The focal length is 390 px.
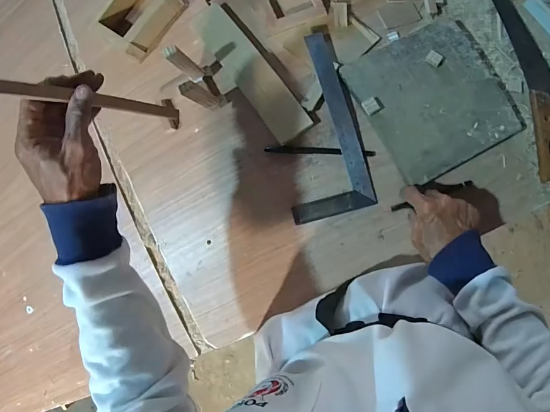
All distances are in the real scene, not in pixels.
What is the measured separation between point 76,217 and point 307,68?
1.194 feet

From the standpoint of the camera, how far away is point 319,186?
0.533m

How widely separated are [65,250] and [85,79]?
0.517 ft

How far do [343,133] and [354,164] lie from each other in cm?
4.4

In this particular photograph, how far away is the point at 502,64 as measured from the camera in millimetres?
479

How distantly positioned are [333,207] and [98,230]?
1.043ft

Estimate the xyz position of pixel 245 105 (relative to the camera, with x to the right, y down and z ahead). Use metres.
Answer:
(-0.042, -0.145, 0.543)

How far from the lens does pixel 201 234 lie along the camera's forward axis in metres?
0.564

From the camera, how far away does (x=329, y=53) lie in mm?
507

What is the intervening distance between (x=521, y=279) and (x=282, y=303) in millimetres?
1102

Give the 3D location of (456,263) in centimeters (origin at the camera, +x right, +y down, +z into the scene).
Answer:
(20.8, 6.0, 40.8)

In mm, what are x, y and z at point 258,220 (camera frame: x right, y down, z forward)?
(-24, 21, 547)

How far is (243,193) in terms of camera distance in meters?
0.551

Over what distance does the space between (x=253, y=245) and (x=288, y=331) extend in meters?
0.159

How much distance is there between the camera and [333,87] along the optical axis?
511mm

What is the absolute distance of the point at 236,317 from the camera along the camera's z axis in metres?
0.559

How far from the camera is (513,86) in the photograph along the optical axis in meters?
0.477

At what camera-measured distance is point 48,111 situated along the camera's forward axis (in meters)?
0.289
